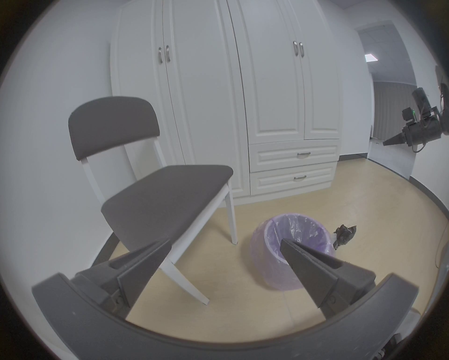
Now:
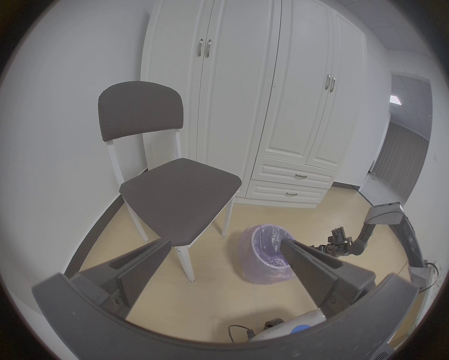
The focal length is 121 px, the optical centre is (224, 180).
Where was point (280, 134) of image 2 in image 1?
[265, 114]
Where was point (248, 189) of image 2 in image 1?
[250, 184]
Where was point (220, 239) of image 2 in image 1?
[231, 248]
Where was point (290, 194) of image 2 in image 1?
[299, 178]
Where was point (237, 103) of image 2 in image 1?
[210, 96]
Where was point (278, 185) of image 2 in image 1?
[283, 171]
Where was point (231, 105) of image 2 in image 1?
[205, 99]
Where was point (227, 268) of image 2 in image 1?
[246, 279]
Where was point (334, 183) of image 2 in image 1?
[340, 156]
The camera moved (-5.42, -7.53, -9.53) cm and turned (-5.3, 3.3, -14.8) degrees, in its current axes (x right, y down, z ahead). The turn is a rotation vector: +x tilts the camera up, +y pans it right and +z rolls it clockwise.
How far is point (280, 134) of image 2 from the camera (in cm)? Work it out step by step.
In image 1: (265, 114)
Lens distortion: too large to triangulate
Depth ≈ 70.7 cm
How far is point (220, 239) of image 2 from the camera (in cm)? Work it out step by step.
In image 1: (231, 248)
Lens distortion: too large to triangulate
Depth ≈ 72.1 cm
